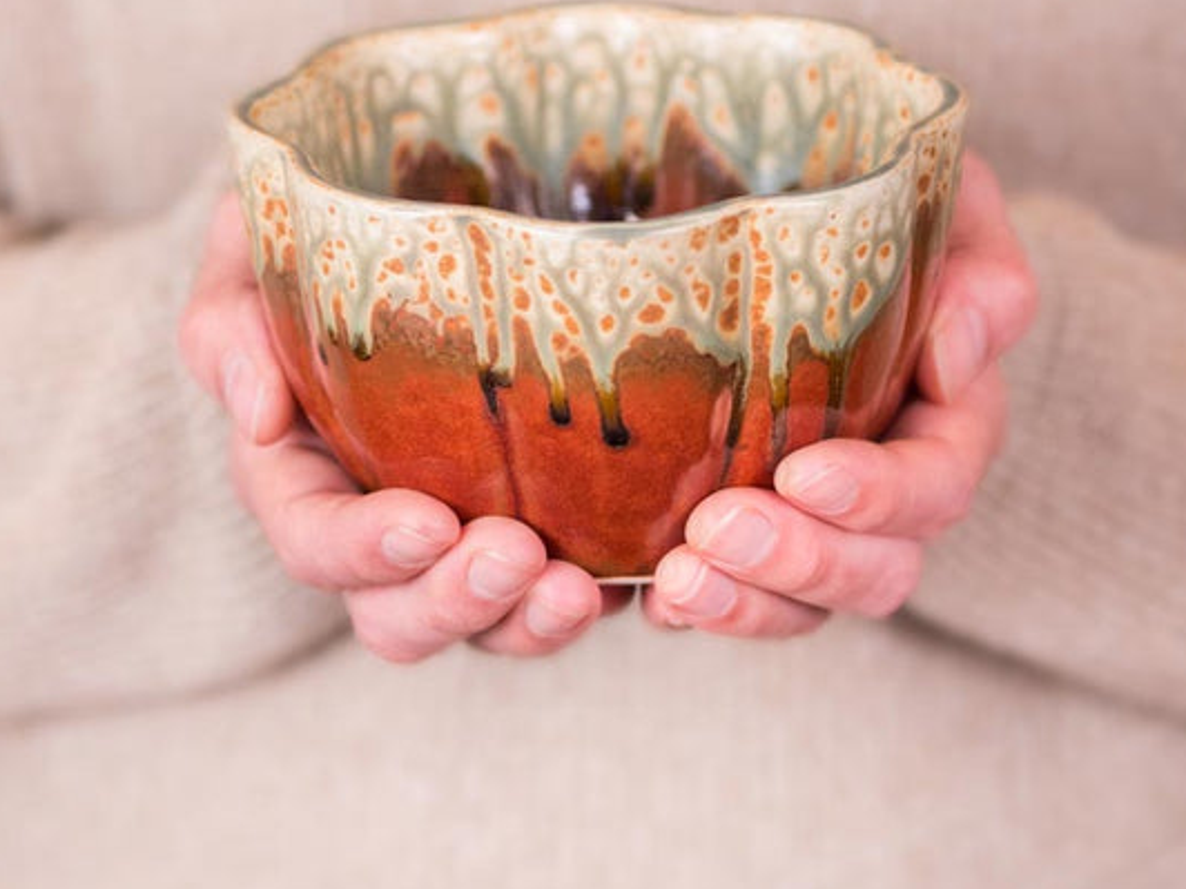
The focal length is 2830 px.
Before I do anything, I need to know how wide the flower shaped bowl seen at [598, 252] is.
about 13.2 centimeters
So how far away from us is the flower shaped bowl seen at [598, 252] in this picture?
about 50.9 centimeters
